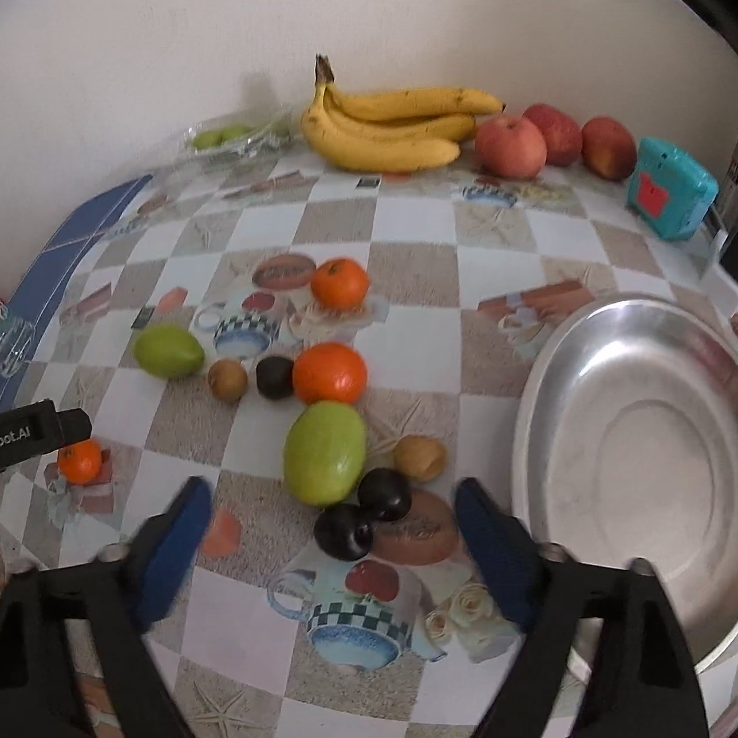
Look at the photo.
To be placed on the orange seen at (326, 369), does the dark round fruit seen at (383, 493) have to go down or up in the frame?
up
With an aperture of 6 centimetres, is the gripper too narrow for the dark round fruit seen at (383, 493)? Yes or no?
no
